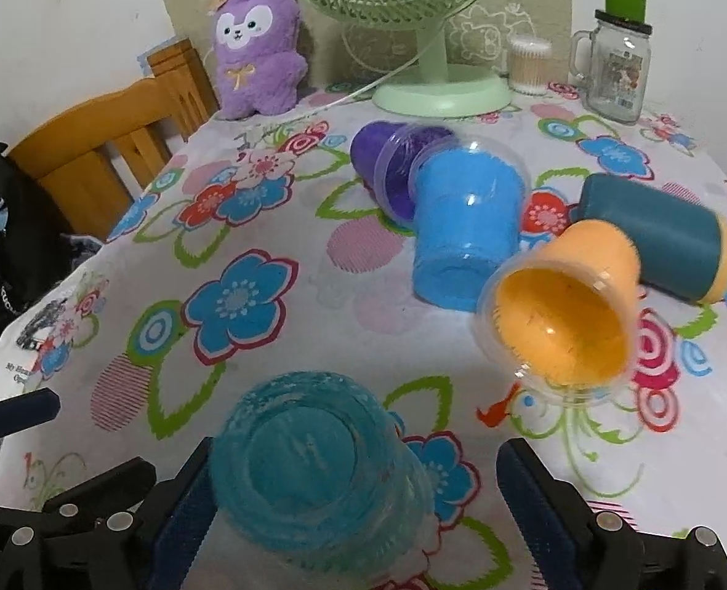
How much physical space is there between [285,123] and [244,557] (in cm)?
45.4

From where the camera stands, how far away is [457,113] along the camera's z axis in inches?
14.94

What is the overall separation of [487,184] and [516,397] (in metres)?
0.111

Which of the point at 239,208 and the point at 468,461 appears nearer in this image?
the point at 468,461

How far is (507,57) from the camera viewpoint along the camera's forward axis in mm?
416

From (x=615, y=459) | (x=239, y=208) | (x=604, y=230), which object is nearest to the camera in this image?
(x=615, y=459)

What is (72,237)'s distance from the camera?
0.761 metres

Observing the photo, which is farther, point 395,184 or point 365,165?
point 365,165

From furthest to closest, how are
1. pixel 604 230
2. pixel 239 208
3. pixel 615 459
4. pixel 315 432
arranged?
pixel 239 208, pixel 604 230, pixel 615 459, pixel 315 432

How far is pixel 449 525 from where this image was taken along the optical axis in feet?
0.456

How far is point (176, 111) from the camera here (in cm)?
52.9

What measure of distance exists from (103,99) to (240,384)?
0.653 metres

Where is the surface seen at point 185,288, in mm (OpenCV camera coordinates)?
(-135, -7, 268)

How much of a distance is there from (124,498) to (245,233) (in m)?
0.227

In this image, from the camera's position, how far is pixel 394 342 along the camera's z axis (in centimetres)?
20.6

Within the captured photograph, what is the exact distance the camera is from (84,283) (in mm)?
308

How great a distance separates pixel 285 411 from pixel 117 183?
83.8 centimetres

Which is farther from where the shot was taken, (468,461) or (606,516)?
(468,461)

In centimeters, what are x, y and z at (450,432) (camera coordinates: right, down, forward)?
(4.1, 6.4, 16.7)

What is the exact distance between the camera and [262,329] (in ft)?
0.748

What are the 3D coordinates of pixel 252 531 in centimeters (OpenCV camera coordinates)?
(-2.9, 5.9, 7.9)

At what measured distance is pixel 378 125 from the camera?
0.267 metres

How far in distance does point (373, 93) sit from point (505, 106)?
0.166 m
